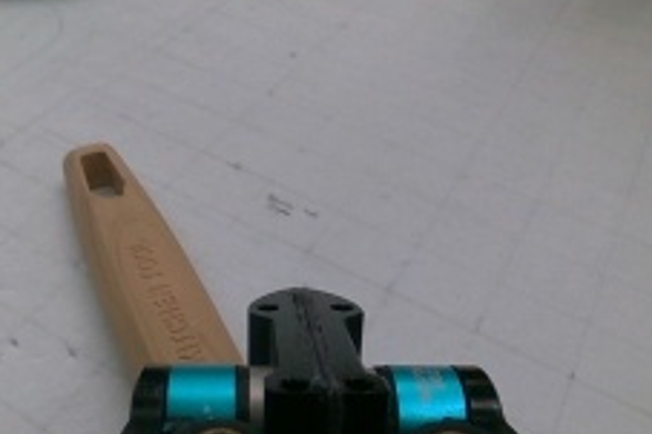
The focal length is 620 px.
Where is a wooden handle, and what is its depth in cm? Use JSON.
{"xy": [168, 326], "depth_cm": 11.8}
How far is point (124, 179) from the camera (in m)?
0.164
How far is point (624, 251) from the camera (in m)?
0.176
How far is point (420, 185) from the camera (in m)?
0.189
